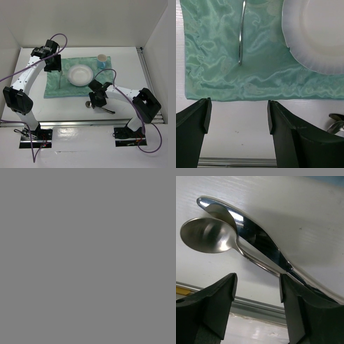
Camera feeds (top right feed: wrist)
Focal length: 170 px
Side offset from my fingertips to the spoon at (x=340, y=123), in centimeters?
Something like 22.6 centimeters to the right.
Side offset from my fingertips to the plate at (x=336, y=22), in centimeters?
Something like 16.7 centimeters to the right.
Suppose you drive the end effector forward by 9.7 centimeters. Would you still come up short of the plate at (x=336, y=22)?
Yes
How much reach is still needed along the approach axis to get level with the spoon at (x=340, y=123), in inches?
About 3.9 inches.
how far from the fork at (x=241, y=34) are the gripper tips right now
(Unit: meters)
0.192 meters.
